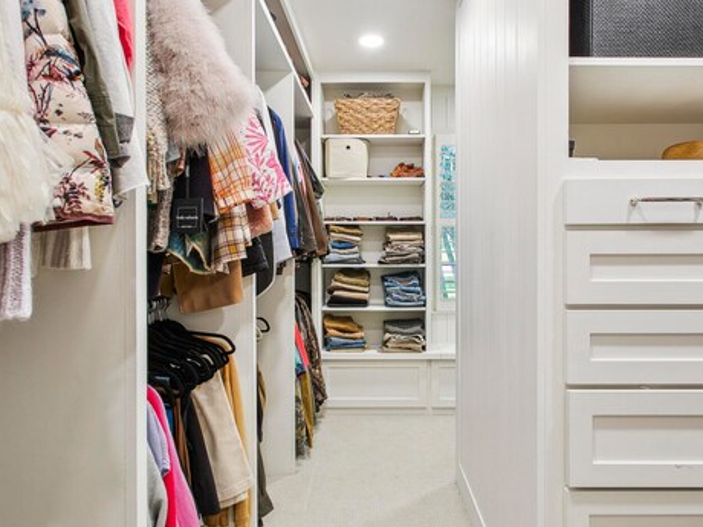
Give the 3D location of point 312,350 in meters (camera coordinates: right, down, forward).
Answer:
(-0.24, 0.55, 3.16)

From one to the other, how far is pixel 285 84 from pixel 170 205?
144cm

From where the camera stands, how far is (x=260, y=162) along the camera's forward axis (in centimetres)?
139

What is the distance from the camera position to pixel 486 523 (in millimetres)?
1720

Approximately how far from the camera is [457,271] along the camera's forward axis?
239 centimetres

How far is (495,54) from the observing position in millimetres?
1580

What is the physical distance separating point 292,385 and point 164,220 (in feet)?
4.79

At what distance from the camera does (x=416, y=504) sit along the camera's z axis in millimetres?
2166

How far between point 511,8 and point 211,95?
0.88 meters

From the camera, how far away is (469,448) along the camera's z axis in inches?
80.9

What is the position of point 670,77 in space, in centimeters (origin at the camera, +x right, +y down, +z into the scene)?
(79, -46, 119)

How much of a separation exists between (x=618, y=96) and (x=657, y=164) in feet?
0.96

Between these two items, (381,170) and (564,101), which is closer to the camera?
(564,101)

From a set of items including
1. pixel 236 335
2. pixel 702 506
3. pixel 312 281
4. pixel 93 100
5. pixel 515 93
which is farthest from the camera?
pixel 312 281

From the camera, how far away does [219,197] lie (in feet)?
4.19

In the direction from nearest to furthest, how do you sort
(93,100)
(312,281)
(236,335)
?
(93,100) < (236,335) < (312,281)

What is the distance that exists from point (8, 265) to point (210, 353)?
0.88 m

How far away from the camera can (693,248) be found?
1.08 m

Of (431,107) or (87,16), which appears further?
(431,107)

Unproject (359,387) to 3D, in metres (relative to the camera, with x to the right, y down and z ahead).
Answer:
(0.06, 0.84, 3.38)

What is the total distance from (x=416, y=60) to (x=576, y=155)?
74.7 inches

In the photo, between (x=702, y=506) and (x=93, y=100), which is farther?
(x=702, y=506)

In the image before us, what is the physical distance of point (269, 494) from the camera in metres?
2.32
